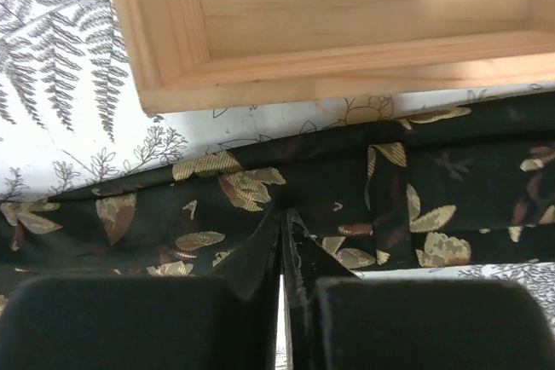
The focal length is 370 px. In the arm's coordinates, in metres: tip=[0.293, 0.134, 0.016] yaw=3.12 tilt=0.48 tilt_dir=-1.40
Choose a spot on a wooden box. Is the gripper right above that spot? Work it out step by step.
Wooden box: at (363, 72)
Where the gripper would land: (284, 207)
Gap right in the image ≈ 0.024 m
Gap up in the image ≈ 0.063 m
Image right, in the arm's axes = (cos(yaw), sin(yaw)) = (cos(3.12), sin(3.12)) = (-1.000, 0.022)
Image up, in the arm's axes = (-sin(yaw), cos(yaw)) = (-0.022, -1.000)
Move = gap right · image right + gap up · image up = 0.024 · (-1.000, 0.022) + 0.063 · (-0.022, -1.000) = (-0.025, -0.062) m
Goal = tip + move = (0.293, 0.134) + (-0.025, -0.062) = (0.268, 0.072) m
Distance to move = √((-0.025)² + (-0.062)²) = 0.067 m
Lined up (within 0.02 m)? 0.067 ≥ 0.02, so no
